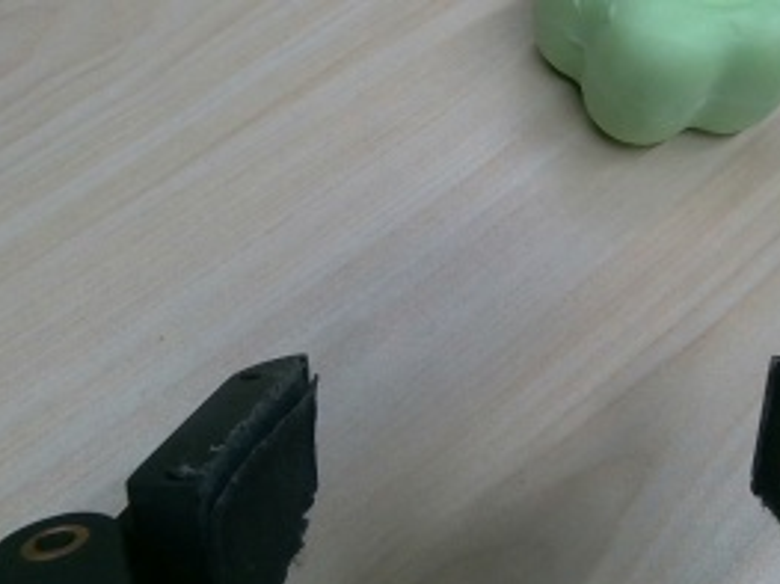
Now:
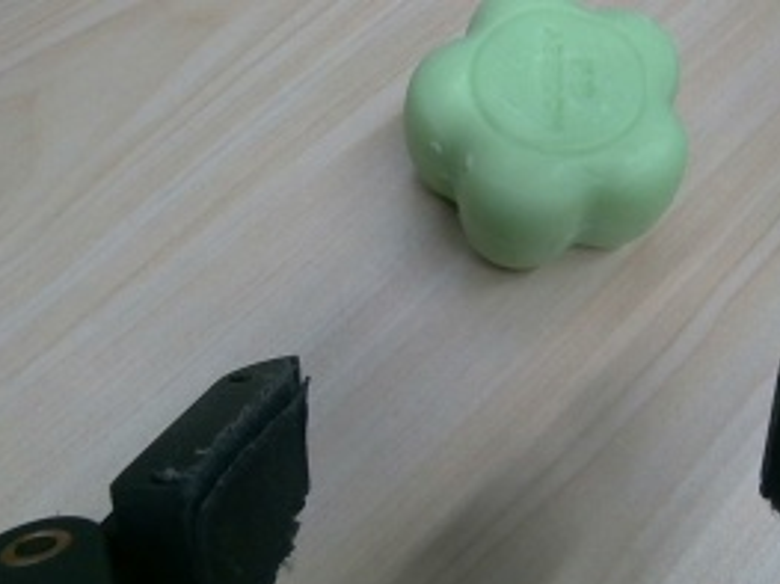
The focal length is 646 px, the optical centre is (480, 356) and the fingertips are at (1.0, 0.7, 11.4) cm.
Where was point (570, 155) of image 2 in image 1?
[716, 9]
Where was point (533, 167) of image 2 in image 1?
[679, 17]
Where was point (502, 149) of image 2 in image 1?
out of view
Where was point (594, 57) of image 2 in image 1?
out of view
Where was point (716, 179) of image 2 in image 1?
out of view
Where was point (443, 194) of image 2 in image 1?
[563, 71]
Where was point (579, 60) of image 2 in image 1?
out of view
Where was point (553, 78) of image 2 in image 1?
out of view
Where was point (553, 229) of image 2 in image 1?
[687, 89]
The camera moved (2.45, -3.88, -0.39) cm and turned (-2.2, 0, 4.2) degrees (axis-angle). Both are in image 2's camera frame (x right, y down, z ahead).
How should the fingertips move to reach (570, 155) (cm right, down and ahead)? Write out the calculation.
In image 1: (716, 9)
Lens distortion: small
With the camera's turn undone = (716, 9) rotated by (2.2, 0, -4.2) degrees = (694, -41)
Parallax in y = -41 - 155 = -196 px
Pixels from centre = -41 - 356 = -397 px
Depth = (focal length × move down - pixels from centre × move ahead) / parallax = (646 × (-3.88) - (-397) × (-0.39)) / (-196) = (-2506.48 - 154.83) / (-196) = -2661.31 / (-196) = 13.6 cm
Right of the camera = (x - centre x) × depth / focal length = (570 - 480) × 13.6 / 646 = 1.9 cm
Down from the camera = (y - centre y) × depth / focal length = (155 - 356) × 13.6 / 646 = -4.2 cm
Offset = (right, down, depth) - fingertips = (1.9, -4.2, 13.6) - (1.0, 0.7, 11.4) = (0.9, -4.9, 2.2) cm
Between the fingers? no
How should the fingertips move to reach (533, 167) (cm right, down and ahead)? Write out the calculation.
In image 1: (679, 17)
Lens distortion: small
With the camera's turn undone = (679, 17) rotated by (2.2, 0, -4.2) degrees = (656, -29)
Parallax in y = -29 - 167 = -196 px
Pixels from centre = -29 - 356 = -385 px
Depth = (focal length × move down - pixels from centre × move ahead) / parallax = (646 × (-3.88) - (-385) × (-0.39)) / (-196) = (-2506.48 - 150.15) / (-196) = -2656.63 / (-196) = 13.6 cm
Right of the camera = (x - centre x) × depth / focal length = (533 - 480) × 13.6 / 646 = 1.1 cm
Down from the camera = (y - centre y) × depth / focal length = (167 - 356) × 13.6 / 646 = -4.0 cm
Offset = (right, down, depth) - fingertips = (1.1, -4.0, 13.6) - (1.0, 0.7, 11.4) = (0.1, -4.7, 2.2) cm
Between the fingers? no
